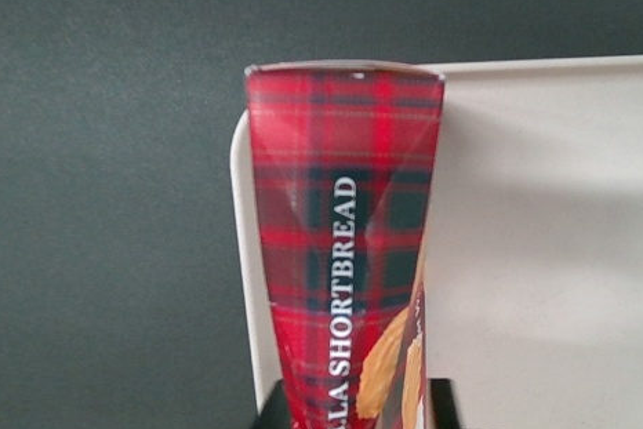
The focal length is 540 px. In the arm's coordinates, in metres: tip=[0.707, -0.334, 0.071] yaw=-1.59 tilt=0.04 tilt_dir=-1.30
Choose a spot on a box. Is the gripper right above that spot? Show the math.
Box: pixel (347, 293)
Where the gripper would land: (358, 401)
Gap right in the image: about 0.000 m
Gap up in the image: about 0.049 m
Image right, in the arm's axes = (cos(yaw), sin(yaw)) = (cos(-1.59), sin(-1.59)) = (-0.019, -1.000)
Image up, in the arm's axes = (-sin(yaw), cos(yaw)) = (1.000, -0.019)
Move = gap right * image right + gap up * image up = 0.000 * (-0.019, -1.000) + 0.049 * (1.000, -0.019) = (0.049, -0.001) m
New position = tip + move = (0.707, -0.334) + (0.049, -0.001) = (0.756, -0.335) m
Length of the move = sqrt(0.049^2 + (-0.001)^2) = 0.049 m
Lined up (within 0.02 m)? 0.049 >= 0.02, so no
